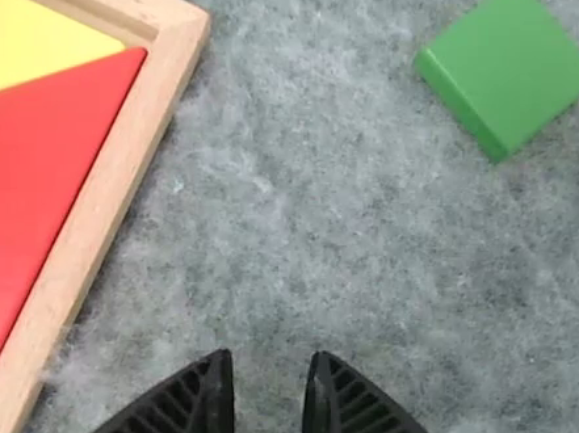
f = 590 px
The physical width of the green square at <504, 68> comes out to 3.7 centimetres.
